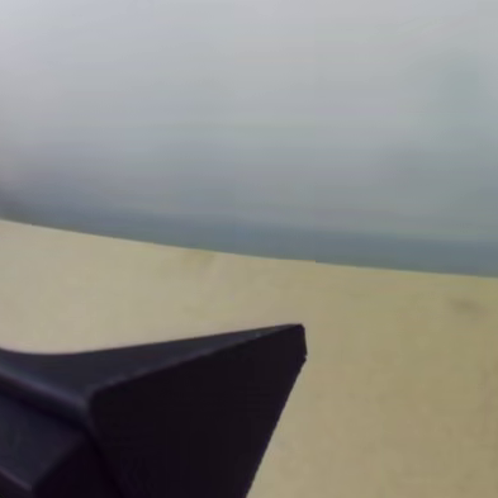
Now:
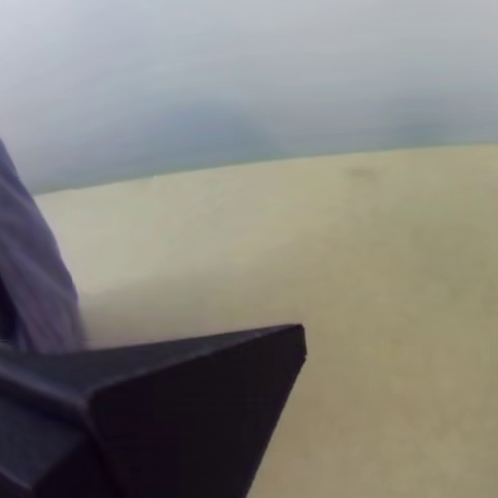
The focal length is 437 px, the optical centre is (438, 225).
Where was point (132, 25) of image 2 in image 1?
[203, 60]
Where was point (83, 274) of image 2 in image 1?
hidden
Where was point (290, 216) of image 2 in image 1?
[390, 351]
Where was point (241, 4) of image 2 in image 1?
[343, 64]
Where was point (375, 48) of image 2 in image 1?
[493, 142]
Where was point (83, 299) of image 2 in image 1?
hidden
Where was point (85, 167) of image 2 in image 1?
[136, 193]
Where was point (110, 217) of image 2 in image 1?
[171, 295]
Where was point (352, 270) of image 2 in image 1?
[459, 435]
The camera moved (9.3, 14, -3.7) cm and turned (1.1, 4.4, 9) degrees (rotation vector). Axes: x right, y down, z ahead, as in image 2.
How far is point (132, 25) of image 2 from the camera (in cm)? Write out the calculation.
Match in image 1: (203, 60)
Lens distortion: too large to triangulate
Estimated depth ≈ 44.1 cm
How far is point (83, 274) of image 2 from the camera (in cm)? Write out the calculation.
Match in image 1: hidden, so can't triangulate
Estimated depth ≈ 35.2 cm
